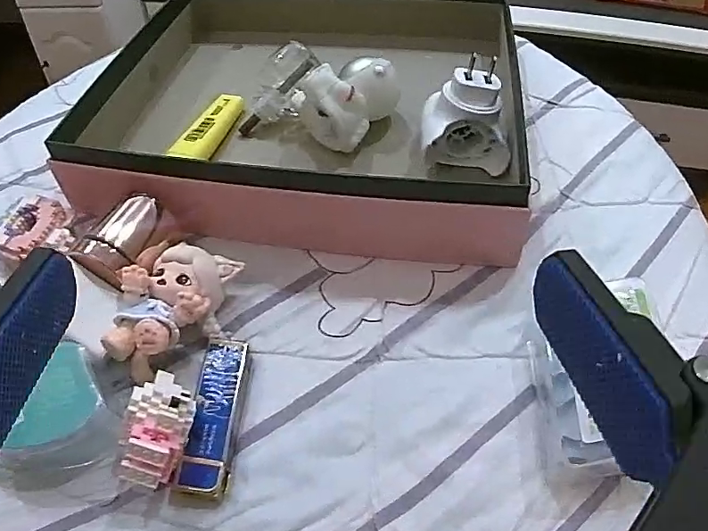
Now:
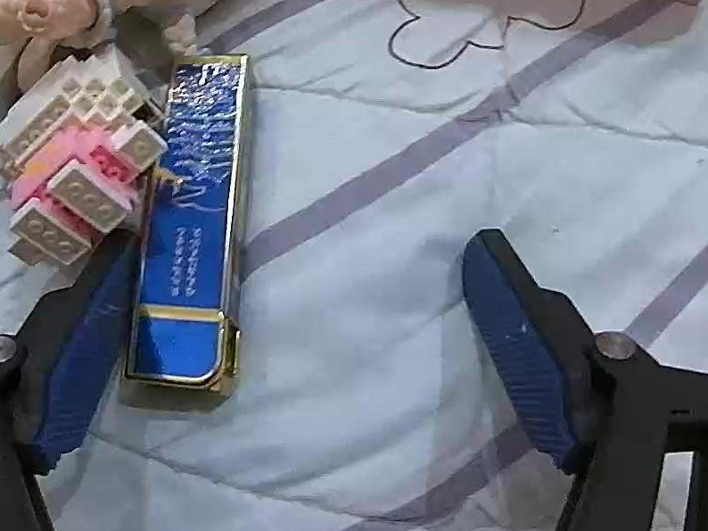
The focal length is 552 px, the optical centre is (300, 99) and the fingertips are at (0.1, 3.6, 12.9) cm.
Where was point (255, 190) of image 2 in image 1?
[248, 408]
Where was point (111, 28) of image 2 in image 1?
[178, 338]
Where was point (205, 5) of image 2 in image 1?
[217, 307]
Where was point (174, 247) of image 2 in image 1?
[202, 433]
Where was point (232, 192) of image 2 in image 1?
[233, 410]
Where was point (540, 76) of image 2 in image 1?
[402, 334]
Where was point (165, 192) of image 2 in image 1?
[204, 411]
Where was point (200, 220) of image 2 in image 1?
[216, 421]
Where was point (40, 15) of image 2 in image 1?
[150, 344]
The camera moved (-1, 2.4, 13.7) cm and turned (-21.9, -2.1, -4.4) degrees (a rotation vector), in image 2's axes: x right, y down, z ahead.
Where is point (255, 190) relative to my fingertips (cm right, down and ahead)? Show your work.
Match in image 1: (248, 408)
Lens distortion: too large to triangulate
Depth ~ 13.0 cm
Right of the camera = (x - centre x) * depth / focal length = (255 - 300) * 13.0 / 552 = -1.1 cm
Down from the camera = (y - centre y) * depth / focal length = (190 - 99) * 13.0 / 552 = 2.1 cm
From the fingertips = (right, down, depth) - fingertips = (-1.1, 2.1, 13.0) - (0.1, 3.6, 12.9) = (-1.2, -1.5, 0.1) cm
Would the fingertips close on that exact spot? maybe
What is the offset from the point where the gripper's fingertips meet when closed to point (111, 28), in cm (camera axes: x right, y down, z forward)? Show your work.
Match in image 1: (178, 338)
Lens distortion: too large to triangulate
Depth ~ 12.9 cm
Right of the camera ~ -4.7 cm
Down from the camera ~ -1.8 cm
From the fingertips = (right, down, depth) - fingertips = (-4.7, -1.8, 12.9) - (0.1, 3.6, 12.9) = (-4.8, -5.4, 0.0) cm
Would the fingertips close on that exact spot? no
